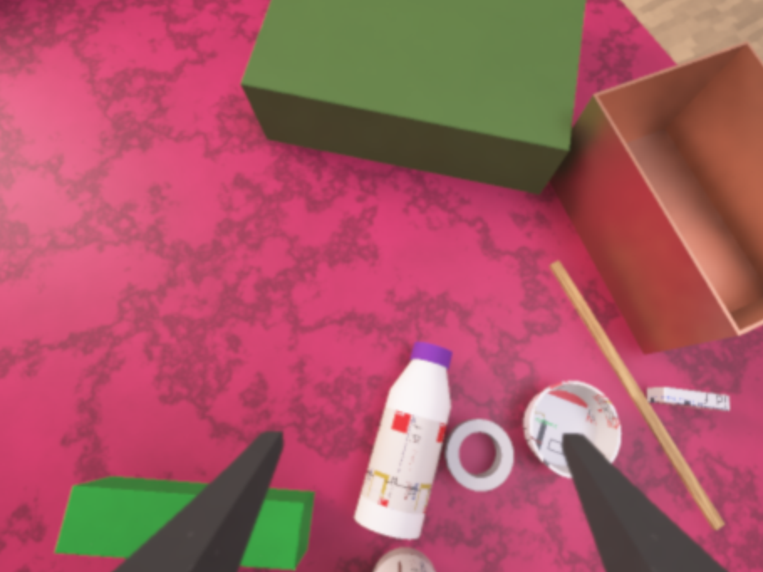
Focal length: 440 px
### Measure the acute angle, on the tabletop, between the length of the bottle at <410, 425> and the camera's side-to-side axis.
~73 deg

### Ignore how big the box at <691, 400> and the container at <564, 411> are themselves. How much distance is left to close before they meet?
~4.2 centimetres

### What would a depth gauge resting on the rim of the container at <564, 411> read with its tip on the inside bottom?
~2.8 centimetres

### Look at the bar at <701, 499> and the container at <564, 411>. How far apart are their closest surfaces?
~3.3 centimetres

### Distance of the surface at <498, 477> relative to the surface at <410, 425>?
~8.0 centimetres

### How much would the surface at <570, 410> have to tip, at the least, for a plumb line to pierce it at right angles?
~0 deg

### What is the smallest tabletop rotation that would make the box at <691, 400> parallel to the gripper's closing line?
~7 deg

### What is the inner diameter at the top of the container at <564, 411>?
~6.4 centimetres

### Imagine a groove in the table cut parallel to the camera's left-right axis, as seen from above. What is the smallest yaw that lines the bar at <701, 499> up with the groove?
~63 deg

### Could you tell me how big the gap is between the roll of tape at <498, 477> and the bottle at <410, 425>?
~0.6 centimetres

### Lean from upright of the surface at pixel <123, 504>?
~90 deg

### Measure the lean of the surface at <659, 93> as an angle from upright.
~0 deg

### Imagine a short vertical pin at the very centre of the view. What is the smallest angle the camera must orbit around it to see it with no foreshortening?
~75 deg

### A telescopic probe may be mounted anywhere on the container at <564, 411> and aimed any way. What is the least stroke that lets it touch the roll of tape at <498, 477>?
~1.4 centimetres

